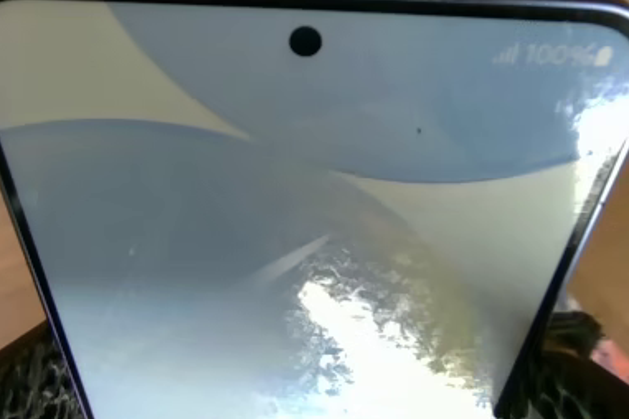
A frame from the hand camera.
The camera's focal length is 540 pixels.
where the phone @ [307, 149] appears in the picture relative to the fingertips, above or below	Above.
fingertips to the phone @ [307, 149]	4.6 cm.
